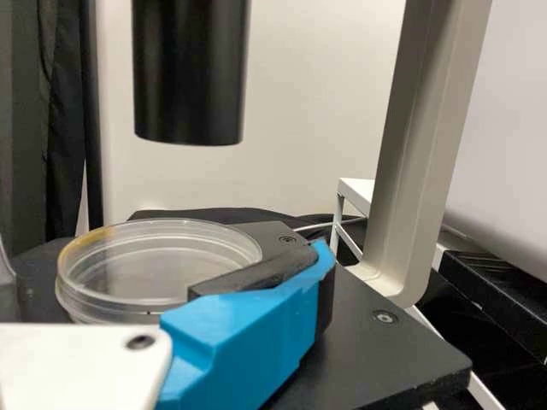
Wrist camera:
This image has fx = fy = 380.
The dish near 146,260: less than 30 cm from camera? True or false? True
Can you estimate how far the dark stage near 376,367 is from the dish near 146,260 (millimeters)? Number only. 113
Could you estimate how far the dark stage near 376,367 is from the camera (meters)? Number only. 0.153
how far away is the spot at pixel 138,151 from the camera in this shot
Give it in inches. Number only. 34.1
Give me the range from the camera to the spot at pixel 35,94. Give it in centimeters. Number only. 74.3
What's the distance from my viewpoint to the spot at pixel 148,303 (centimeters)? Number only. 14.4
